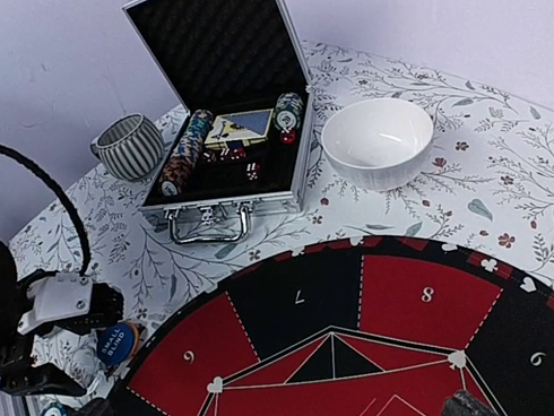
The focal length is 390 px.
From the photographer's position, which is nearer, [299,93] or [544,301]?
[544,301]

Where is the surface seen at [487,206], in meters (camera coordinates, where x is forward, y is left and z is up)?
(0.349, -0.212, 0.003)

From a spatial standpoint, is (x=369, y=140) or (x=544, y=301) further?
(x=369, y=140)

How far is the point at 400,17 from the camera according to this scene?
1.713 feet

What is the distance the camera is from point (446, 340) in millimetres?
274

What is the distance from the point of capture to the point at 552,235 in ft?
0.99

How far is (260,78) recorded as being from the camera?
1.734 ft

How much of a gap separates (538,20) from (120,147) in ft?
1.90

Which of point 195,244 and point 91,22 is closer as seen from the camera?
point 195,244

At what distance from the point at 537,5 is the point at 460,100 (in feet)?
0.57

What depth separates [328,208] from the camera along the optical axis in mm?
414

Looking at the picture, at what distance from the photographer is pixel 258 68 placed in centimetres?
51.3

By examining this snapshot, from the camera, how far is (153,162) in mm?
559

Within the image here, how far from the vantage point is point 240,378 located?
307 mm

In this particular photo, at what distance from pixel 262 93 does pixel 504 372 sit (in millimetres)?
468

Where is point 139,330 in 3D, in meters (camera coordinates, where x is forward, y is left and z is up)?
(0.375, 0.145, -0.128)

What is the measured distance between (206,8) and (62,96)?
36.2 centimetres

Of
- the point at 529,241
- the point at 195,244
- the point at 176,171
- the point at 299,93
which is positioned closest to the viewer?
the point at 529,241

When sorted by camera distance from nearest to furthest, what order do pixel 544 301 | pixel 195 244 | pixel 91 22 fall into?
1. pixel 544 301
2. pixel 195 244
3. pixel 91 22

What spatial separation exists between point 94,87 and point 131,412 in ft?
1.92

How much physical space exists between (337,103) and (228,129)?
0.16 metres

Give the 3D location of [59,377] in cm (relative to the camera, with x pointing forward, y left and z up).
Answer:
(28.1, 19.3, -14.8)

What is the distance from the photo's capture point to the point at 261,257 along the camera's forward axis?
396mm
